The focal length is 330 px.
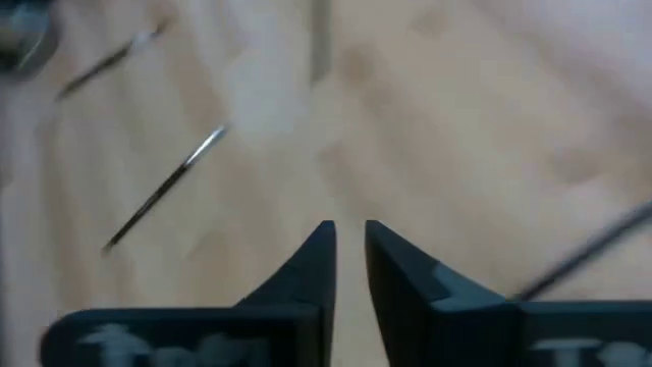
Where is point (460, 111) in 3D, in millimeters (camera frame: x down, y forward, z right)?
(-46, 221, 92)

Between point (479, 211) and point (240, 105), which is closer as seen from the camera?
point (479, 211)

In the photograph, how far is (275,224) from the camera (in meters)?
0.24

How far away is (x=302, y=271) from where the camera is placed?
0.231 feet

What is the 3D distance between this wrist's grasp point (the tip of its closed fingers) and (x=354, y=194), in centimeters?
11.9

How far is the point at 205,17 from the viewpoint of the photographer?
1.075ft

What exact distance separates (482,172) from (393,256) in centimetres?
15.4

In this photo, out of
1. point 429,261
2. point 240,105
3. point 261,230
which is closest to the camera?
point 429,261

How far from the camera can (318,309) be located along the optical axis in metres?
0.06

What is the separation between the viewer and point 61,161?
0.33m

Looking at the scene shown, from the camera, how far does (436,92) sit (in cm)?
23.1

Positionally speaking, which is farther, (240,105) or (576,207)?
(240,105)

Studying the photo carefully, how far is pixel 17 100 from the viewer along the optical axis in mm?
389

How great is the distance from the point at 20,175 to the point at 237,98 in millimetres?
261

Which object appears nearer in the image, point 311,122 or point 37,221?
point 311,122

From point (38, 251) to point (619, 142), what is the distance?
46.0cm

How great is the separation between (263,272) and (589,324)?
0.705ft

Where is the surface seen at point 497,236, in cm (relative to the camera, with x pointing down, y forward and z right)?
(3.2, 19.3, 10.2)

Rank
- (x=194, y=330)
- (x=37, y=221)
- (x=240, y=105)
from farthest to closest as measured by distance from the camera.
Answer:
(x=37, y=221), (x=240, y=105), (x=194, y=330)

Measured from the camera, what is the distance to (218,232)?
0.828ft

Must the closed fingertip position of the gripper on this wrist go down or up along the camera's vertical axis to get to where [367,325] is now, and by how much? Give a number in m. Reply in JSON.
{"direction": "down", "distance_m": 0.069}

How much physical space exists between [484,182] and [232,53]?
0.780ft

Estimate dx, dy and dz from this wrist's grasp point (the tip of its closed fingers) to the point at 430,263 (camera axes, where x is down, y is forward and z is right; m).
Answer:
(0.000, -0.034, 0.014)

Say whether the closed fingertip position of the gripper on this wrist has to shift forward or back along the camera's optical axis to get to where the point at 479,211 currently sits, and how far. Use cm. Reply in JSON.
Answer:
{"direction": "forward", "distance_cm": 9.1}

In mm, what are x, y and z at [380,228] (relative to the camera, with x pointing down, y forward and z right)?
(14, 98, 17)

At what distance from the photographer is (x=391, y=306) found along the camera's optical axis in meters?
0.08

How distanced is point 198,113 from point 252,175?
0.09m
